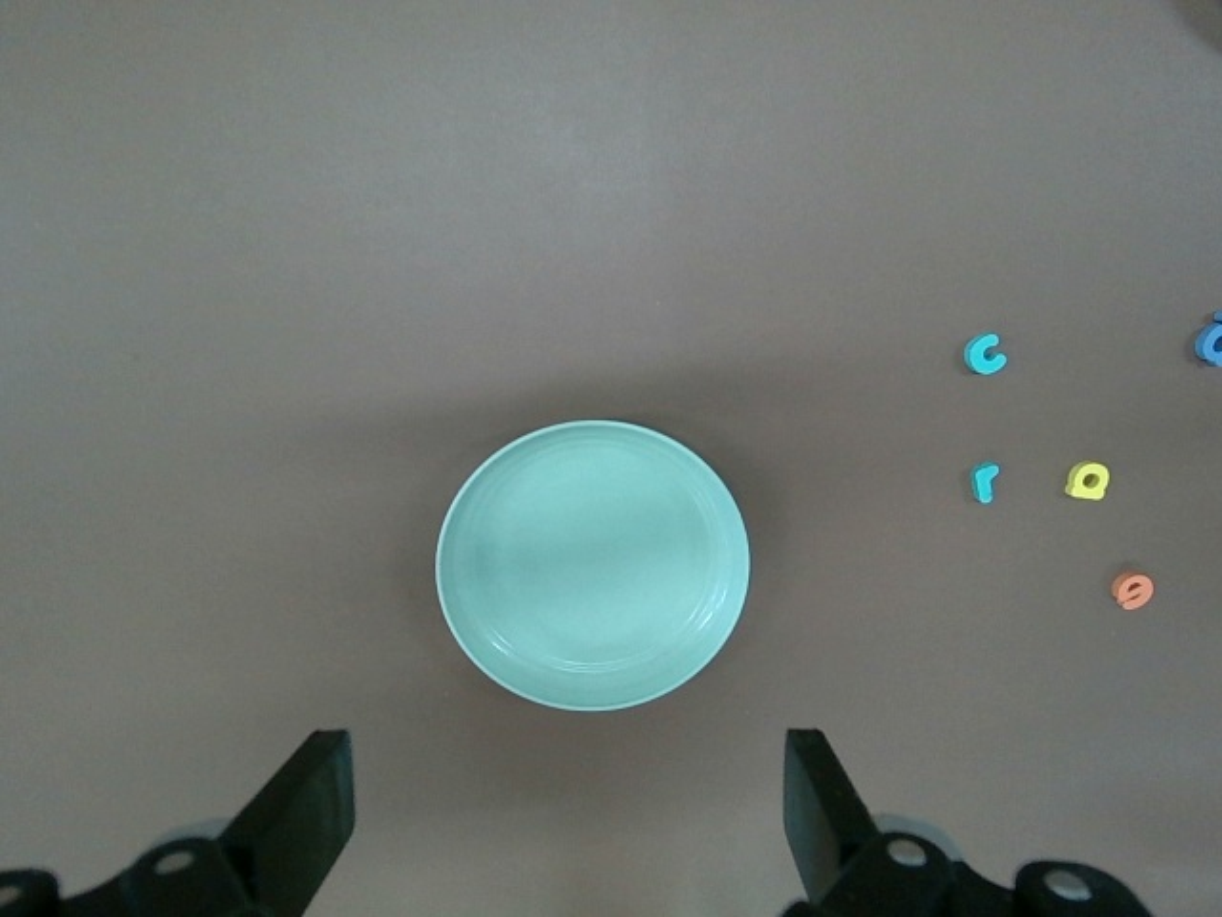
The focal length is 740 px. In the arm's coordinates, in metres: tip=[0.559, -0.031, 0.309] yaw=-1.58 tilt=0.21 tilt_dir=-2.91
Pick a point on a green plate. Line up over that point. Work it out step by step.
Green plate: at (596, 562)
Where the gripper would land: (573, 428)
Offset right in the image ≈ 0.011 m
Offset up in the image ≈ -0.094 m
Image right, in the arm's axes = (cos(yaw), sin(yaw)) = (cos(-1.58), sin(-1.58)) = (-0.009, -1.000)
Image up, in the arm's axes = (-sin(yaw), cos(yaw)) = (1.000, -0.009)
Move = offset right × image right + offset up × image up = 0.011 × (-0.009, -1.000) + (-0.094) × (1.000, -0.009) = (-0.094, -0.010) m
New position = tip + move = (0.559, -0.031) + (-0.094, -0.010) = (0.465, -0.041) m
Length of the move = √((-0.094)² + (-0.010)²) = 0.095 m
Lined up before the move (within 0.02 m)? 0.095 ≥ 0.02, so no
